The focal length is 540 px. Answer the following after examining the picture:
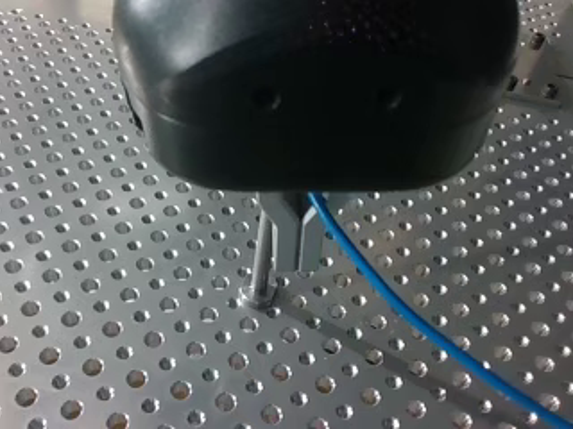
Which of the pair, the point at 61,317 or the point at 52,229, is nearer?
the point at 61,317

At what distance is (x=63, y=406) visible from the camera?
8.67 inches

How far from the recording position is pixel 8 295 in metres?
0.251

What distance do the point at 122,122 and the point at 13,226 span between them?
0.103 m

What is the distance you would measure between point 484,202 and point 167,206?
0.623 ft

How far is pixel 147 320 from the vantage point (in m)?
0.252

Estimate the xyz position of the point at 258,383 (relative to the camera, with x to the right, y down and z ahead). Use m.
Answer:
(-0.012, 0.075, 0.239)

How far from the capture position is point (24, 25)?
41.5cm

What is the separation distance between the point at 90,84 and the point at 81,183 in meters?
0.098

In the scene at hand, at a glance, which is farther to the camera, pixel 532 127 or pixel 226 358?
pixel 532 127

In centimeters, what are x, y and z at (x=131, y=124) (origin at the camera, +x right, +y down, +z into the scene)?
(-10.0, -5.9, 34.9)

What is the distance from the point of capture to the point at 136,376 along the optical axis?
0.767ft

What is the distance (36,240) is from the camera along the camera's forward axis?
28.1cm

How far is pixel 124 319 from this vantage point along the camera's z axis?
9.89 inches

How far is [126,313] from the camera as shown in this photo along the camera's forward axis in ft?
0.831

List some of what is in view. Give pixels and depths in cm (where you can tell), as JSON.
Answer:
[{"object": "upright post", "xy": [262, 256], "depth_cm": 24.7}, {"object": "perforated table", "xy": [6, 222], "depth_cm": 28.1}, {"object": "blue cable", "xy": [410, 317]}]

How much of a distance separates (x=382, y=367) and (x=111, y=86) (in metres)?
0.262

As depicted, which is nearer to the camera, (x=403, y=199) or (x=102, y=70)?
(x=403, y=199)
